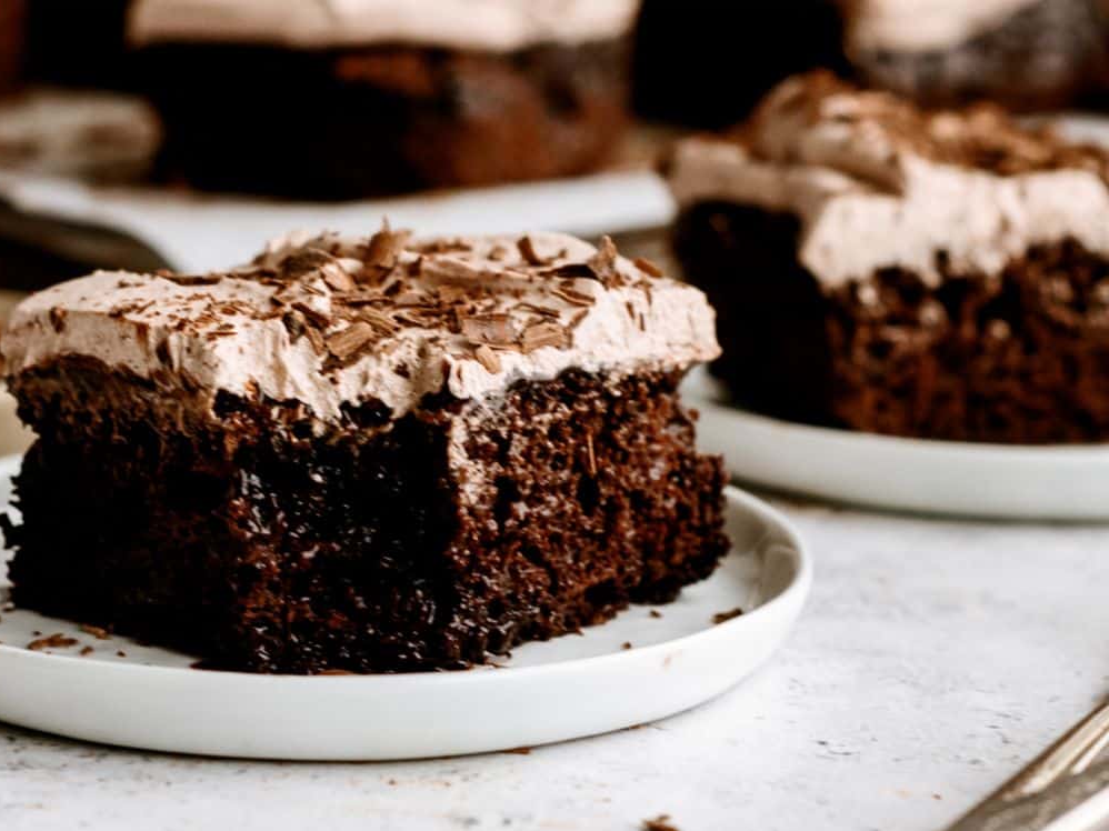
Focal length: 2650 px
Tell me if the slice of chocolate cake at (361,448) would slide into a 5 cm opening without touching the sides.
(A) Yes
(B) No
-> B
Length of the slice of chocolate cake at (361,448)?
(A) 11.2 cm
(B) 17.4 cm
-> A
